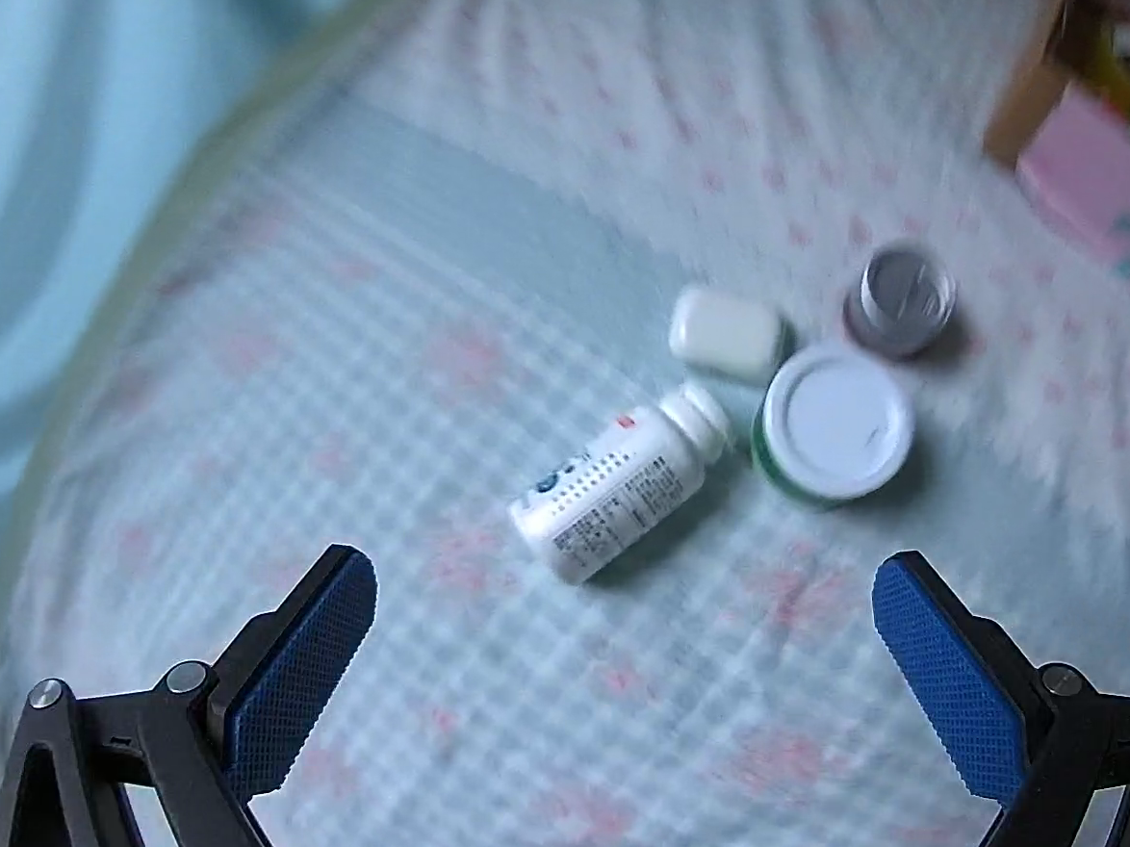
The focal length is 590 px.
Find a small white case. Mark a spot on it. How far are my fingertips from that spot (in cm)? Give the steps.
Where the fingertips would meet: at (625, 541), depth ≈ 13.1 cm
Small white case: at (723, 331), depth ≈ 29.7 cm
Forward = object depth − fingertip depth = 29.7 − 13.1 = 16.6 cm
Right of the fingertips ≈ 4.9 cm
Down from the fingertips ≈ -6.3 cm
Distance = √(forward² + right² + down²) = √(16.6² + 4.9² + (-6.3)²) = 18.4 cm
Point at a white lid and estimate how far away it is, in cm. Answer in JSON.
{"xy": [834, 427], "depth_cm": 24.7}
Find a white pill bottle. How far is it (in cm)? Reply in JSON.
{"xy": [616, 493], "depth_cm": 25.4}
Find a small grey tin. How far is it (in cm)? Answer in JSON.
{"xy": [900, 302], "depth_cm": 27.4}
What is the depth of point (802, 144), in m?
0.34
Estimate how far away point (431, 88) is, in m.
0.37
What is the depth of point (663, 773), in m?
0.25
